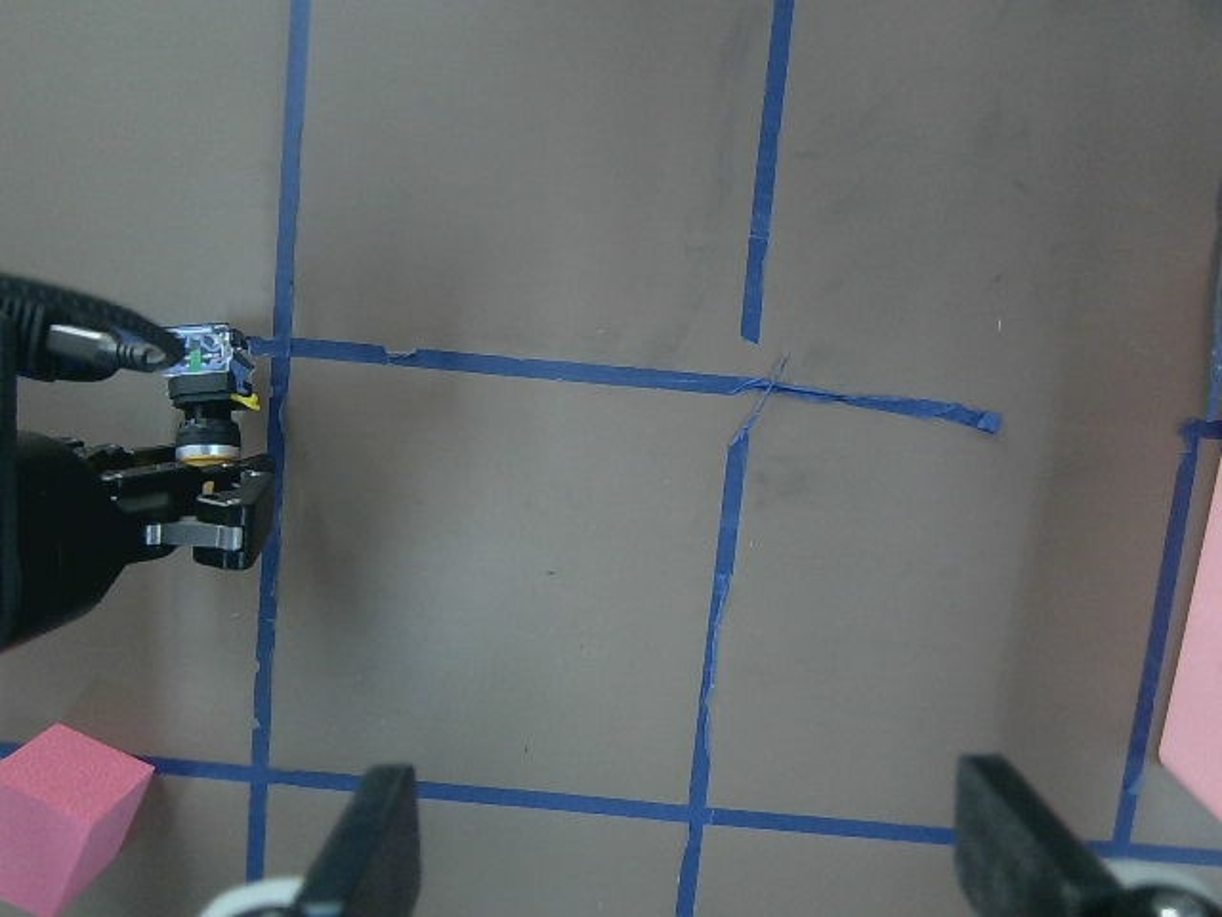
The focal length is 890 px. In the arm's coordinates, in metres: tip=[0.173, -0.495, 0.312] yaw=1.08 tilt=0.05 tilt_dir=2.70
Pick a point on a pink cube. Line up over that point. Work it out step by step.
Pink cube: at (69, 791)
Going straight down, the gripper lands at: (645, 540)
Error right in the image ≈ -0.291 m
Error up in the image ≈ -0.117 m
Image right, in the arm's axes = (cos(yaw), sin(yaw)) = (cos(1.08), sin(1.08)) = (0.471, 0.882)
Image up, in the arm's axes = (-sin(yaw), cos(yaw)) = (-0.882, 0.471)
Move = error right · image right + error up · image up = -0.291 · (0.471, 0.882) + (-0.117) · (-0.882, 0.471) = (-0.034, -0.312) m
Goal = tip + move = (0.173, -0.495) + (-0.034, -0.312) = (0.139, -0.807) m
Length of the move = √((-0.034)² + (-0.312)²) = 0.314 m
Lined up already (within 0.02 m)? 0.314 ≥ 0.02, so no
